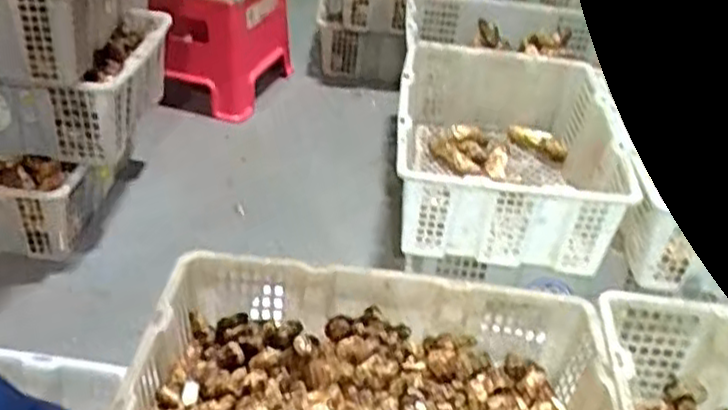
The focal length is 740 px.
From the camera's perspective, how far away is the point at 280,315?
0.90 metres

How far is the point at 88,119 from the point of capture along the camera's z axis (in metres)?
1.23

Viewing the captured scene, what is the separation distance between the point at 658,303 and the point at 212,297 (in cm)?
52.2

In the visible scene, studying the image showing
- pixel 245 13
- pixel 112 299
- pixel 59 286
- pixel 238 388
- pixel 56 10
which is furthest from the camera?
pixel 245 13

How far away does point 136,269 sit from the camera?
1354 mm

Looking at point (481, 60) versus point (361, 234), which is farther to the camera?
point (361, 234)

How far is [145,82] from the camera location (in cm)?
136.4

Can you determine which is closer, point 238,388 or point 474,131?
point 238,388

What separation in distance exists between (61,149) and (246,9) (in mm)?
620

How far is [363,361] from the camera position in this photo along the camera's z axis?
2.697 feet

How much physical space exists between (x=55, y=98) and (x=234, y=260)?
53.9cm

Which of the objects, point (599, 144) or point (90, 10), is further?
point (599, 144)

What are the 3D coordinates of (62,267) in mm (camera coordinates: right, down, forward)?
(-537, 111, 1309)

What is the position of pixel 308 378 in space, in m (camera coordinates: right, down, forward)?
(-0.062, 0.193, 0.819)

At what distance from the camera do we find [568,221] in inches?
42.59

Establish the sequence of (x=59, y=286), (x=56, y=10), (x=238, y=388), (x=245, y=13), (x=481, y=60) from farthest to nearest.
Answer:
(x=245, y=13), (x=481, y=60), (x=59, y=286), (x=56, y=10), (x=238, y=388)

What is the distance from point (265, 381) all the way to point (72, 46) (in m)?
0.62

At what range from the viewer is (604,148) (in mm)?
1214

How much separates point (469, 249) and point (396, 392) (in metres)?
0.38

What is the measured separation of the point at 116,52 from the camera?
1.42m

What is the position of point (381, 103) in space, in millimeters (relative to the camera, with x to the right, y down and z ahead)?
(45, -262, 1899)

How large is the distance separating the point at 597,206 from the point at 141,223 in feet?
2.72

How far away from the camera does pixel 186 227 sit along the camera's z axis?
142.5cm
